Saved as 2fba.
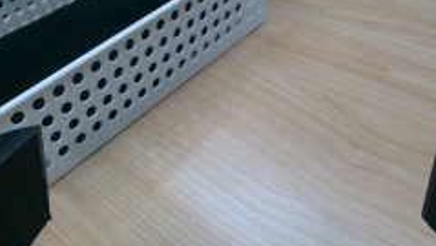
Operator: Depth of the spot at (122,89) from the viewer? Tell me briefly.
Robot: The depth is 12 inches.
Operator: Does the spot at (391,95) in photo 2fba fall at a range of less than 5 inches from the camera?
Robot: no
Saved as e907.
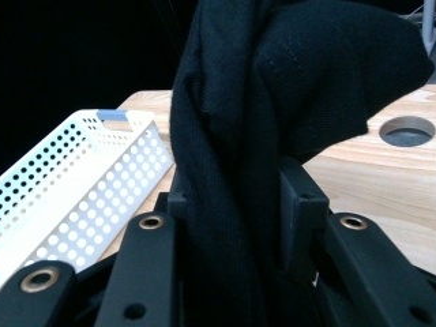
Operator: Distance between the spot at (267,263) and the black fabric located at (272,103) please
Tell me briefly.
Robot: It comes to 2 inches.
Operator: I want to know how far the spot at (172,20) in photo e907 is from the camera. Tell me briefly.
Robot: Maybe 56 inches.
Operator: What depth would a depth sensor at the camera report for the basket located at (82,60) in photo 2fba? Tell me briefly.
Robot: Depth: 10 inches.
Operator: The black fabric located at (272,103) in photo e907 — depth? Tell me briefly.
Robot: 3 inches, roughly.
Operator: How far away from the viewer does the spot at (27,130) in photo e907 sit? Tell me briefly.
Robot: It's roughly 42 inches from the lens.
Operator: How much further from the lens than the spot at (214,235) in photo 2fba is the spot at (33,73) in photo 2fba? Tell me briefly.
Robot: Looks like 3 inches.
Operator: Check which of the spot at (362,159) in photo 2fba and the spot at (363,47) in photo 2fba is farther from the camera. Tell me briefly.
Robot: Looks like the spot at (363,47) in photo 2fba.
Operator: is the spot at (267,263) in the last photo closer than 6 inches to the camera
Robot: yes
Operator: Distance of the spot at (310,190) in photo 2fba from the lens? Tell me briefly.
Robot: It's about 10 inches away.
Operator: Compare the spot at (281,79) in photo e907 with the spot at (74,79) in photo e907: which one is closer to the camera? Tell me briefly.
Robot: Closer: the spot at (281,79) in photo e907
